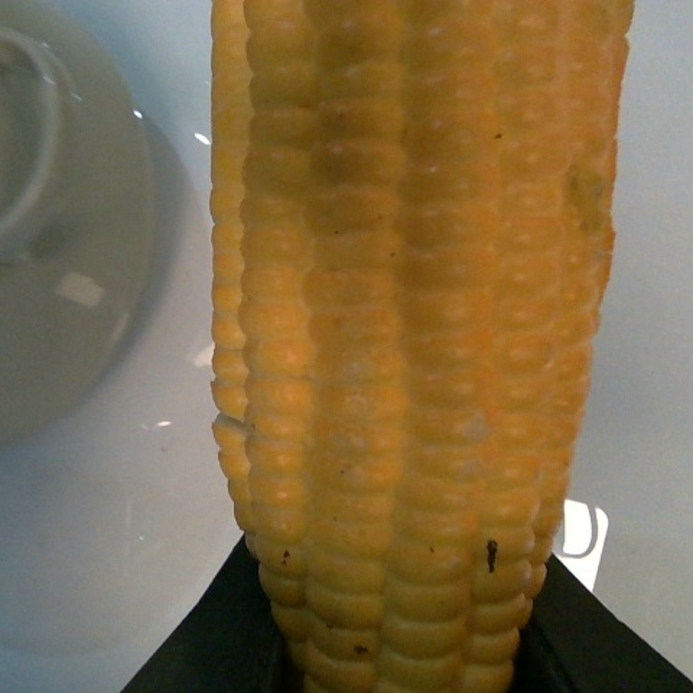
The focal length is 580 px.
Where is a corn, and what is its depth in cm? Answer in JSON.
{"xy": [413, 150], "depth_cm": 5.8}
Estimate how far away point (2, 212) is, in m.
0.19
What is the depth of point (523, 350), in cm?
6.1
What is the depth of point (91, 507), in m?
0.31
